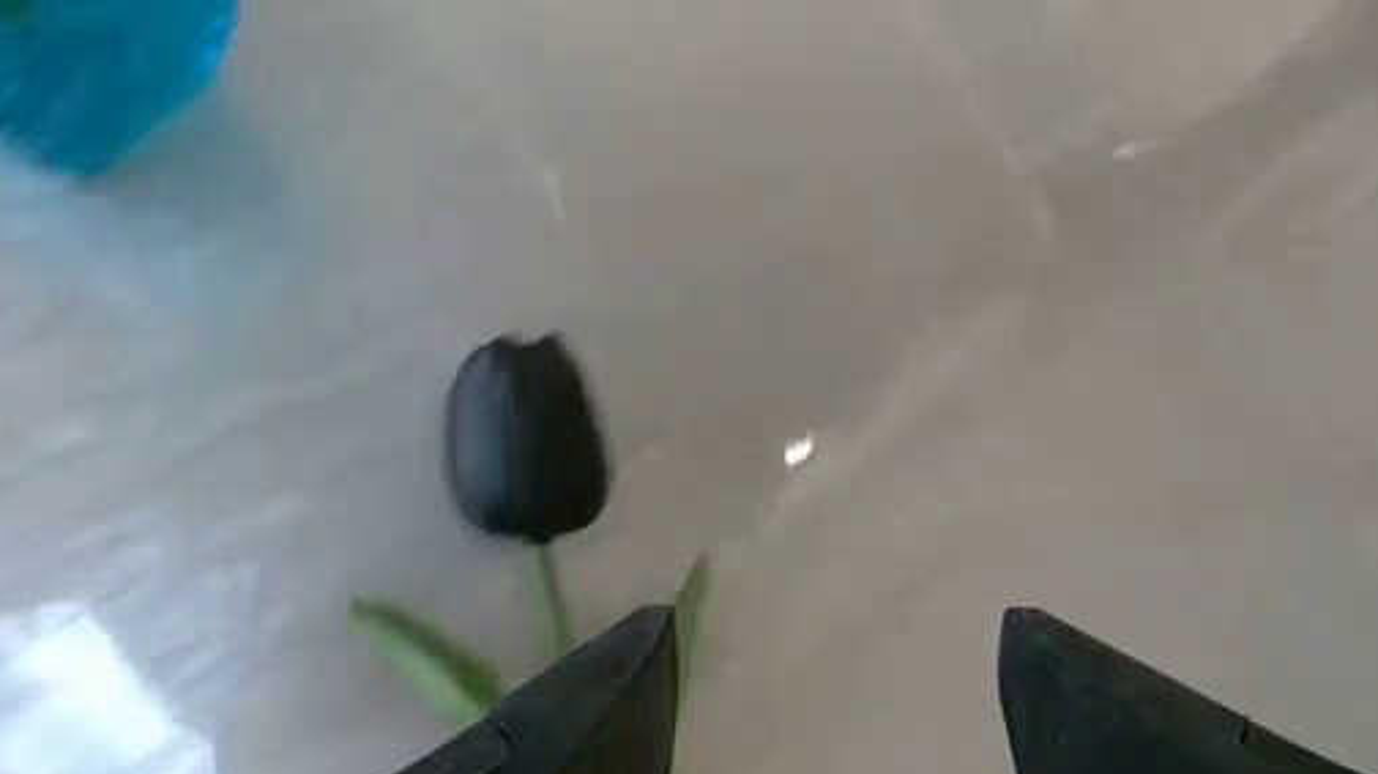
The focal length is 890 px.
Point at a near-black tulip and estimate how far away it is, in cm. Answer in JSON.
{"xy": [529, 469], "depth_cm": 19.1}
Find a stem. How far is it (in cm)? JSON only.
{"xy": [559, 624], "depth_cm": 21.4}
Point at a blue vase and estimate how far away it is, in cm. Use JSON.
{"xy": [66, 72], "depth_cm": 15.1}
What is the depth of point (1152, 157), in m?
0.30
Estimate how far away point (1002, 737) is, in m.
0.26
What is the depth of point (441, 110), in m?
0.22
